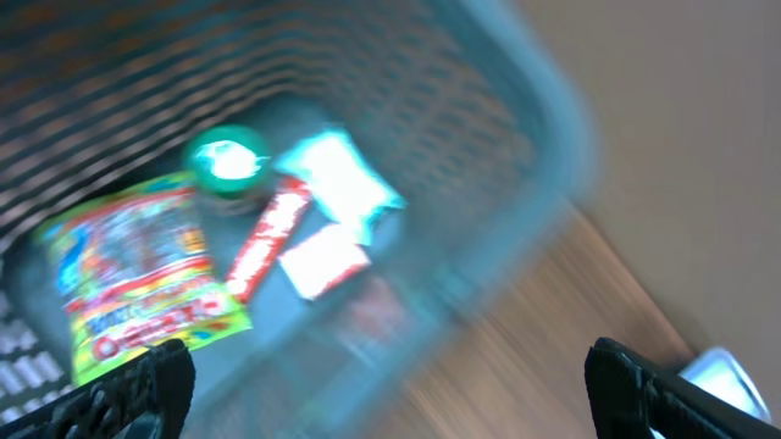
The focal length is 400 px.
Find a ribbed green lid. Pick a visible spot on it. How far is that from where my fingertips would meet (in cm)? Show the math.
Where the fingertips would meet: at (387, 360), depth ≈ 9.5 cm
Ribbed green lid: at (226, 153), depth ≈ 34.6 cm
Ahead = object depth - fingertip depth = 34.6 - 9.5 = 25.1 cm
Right of the fingertips ≈ -14.4 cm
Down from the fingertips ≈ -9.3 cm
Straight-line distance = √(ahead² + right² + down²) = √(25.1² + (-14.4)² + (-9.3)²) = 30.4 cm
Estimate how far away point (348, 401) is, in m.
0.19
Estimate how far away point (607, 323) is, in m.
0.57
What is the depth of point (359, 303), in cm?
44.4
